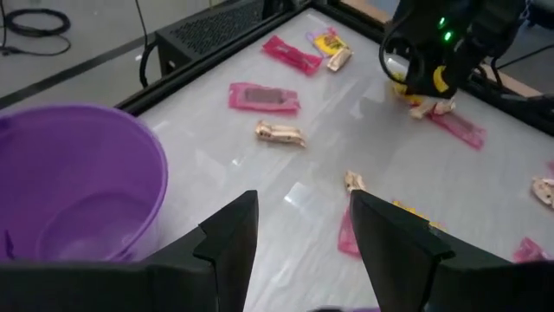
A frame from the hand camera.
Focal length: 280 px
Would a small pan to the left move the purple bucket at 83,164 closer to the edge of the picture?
no
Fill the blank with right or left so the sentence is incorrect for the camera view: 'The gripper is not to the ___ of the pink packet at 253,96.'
right
